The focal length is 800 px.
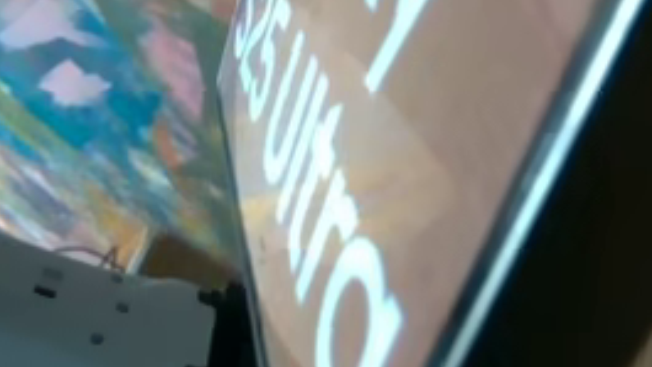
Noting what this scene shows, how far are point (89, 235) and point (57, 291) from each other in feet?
4.813

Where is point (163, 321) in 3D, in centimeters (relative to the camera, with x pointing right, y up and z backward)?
(-6.3, -5.4, -30.5)

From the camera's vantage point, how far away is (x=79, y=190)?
5.061 ft

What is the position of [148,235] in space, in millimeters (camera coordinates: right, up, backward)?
(-361, -106, -1606)

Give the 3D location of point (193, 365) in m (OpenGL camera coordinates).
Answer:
(-0.051, -0.069, -0.299)

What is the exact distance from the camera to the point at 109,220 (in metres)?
1.602

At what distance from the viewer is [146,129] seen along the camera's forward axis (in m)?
1.292

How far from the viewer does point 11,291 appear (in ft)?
0.933

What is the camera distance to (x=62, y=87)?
1265 mm

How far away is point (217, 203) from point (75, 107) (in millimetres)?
296

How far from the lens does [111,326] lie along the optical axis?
295 mm

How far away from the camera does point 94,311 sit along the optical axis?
29.5 cm

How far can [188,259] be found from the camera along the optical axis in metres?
1.575

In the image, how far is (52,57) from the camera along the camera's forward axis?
1207 millimetres
